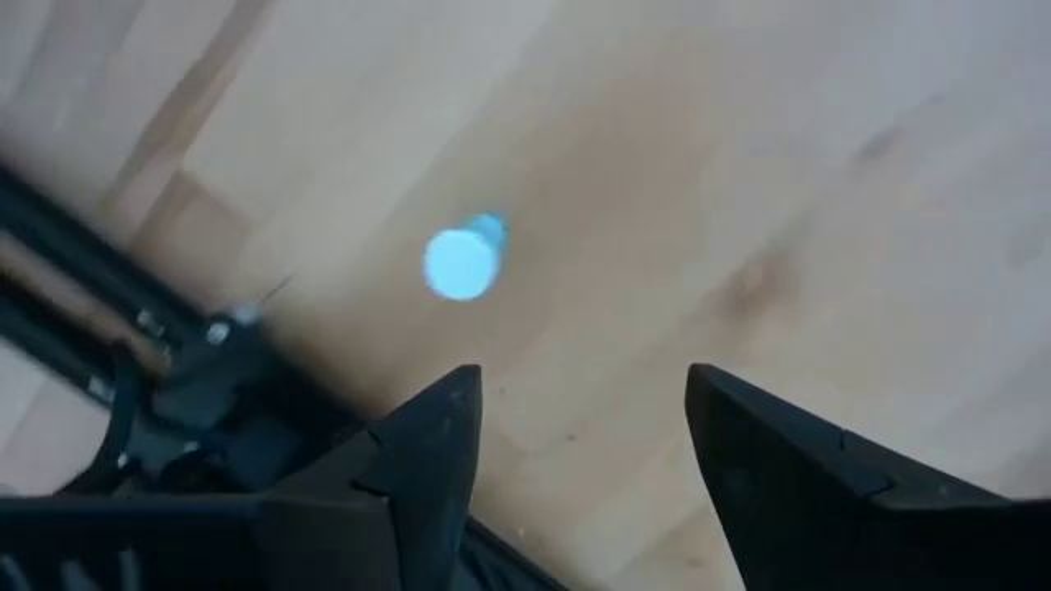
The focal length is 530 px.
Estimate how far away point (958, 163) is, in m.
0.237
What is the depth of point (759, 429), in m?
0.077
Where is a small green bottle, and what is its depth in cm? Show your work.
Position in the image: (462, 263)
Edge pixels: (425, 247), (501, 262)
Size in pixels = √((501 − 425)² + (262 − 247)²) = 77 px
Physical size ≈ 2.9 cm
Depth = focal length × physical size / size in pixels = 530 × 2.9 / 77 = 20.0 cm
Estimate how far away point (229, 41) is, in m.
0.237
